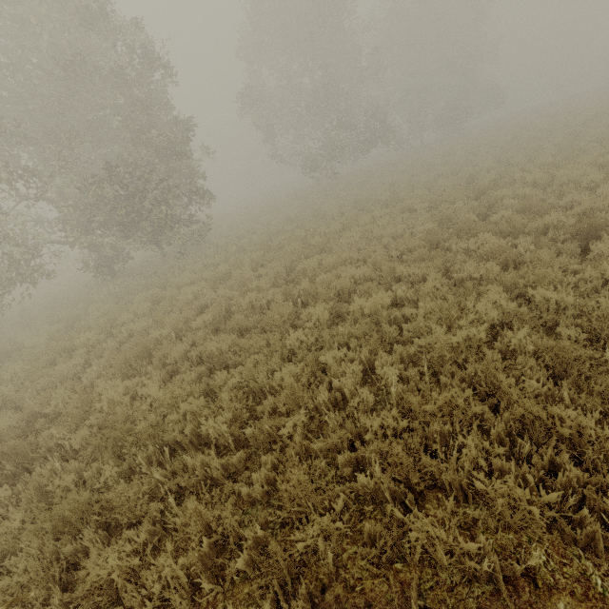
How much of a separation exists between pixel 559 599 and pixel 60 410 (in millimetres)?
7591

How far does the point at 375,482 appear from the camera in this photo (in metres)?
3.51

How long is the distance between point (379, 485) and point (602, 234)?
748 centimetres

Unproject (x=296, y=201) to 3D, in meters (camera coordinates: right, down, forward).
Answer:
(-0.71, -9.01, 26.58)

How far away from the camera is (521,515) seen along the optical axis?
2564 mm

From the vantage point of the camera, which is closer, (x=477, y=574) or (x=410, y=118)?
(x=477, y=574)

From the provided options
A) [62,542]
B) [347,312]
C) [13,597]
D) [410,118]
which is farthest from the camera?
[410,118]

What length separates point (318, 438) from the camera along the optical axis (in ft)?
14.1

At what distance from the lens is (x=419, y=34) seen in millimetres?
30578

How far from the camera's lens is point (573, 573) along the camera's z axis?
2422 millimetres

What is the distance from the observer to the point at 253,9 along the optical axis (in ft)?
80.6

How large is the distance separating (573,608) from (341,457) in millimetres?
2138

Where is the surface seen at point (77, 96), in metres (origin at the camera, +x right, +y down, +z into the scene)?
(-9.98, -9.14, 13.39)

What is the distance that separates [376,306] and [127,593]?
525 centimetres

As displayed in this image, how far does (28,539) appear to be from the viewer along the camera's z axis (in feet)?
12.0

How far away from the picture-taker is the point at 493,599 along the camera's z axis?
2.43 meters

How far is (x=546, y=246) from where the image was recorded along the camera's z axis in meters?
6.68

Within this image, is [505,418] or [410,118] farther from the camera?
[410,118]

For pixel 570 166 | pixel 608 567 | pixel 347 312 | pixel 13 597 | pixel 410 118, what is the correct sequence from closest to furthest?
pixel 608 567, pixel 13 597, pixel 347 312, pixel 570 166, pixel 410 118

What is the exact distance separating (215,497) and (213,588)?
81cm

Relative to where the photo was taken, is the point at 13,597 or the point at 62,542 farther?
the point at 62,542
